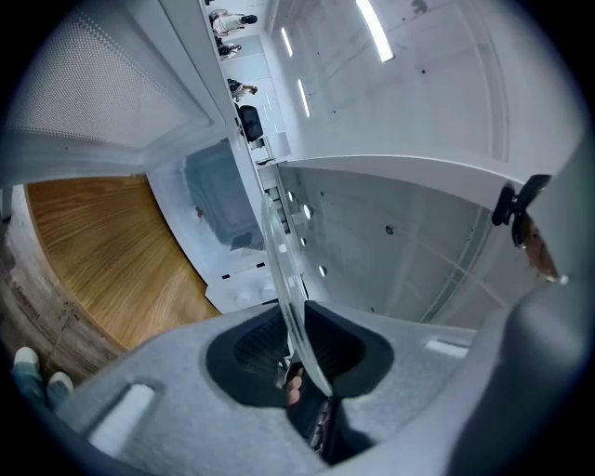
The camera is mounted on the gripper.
Prompt: checking depth order, the spot at pixel (328, 321) or the spot at pixel (191, 281) nearer the camera?
Options: the spot at pixel (191, 281) | the spot at pixel (328, 321)
Response: the spot at pixel (328, 321)

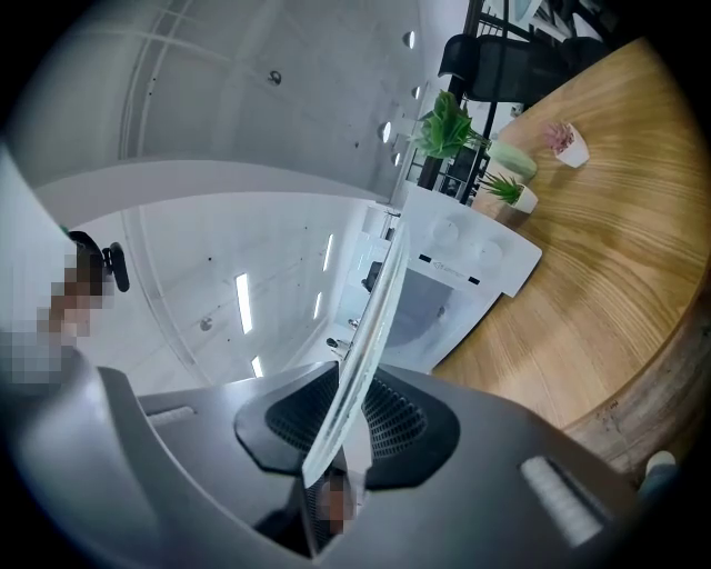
Prompt: checking depth order, the spot at pixel (227, 320) or the spot at pixel (351, 319) nearer the camera?
Options: the spot at pixel (227, 320) | the spot at pixel (351, 319)
Response: the spot at pixel (227, 320)

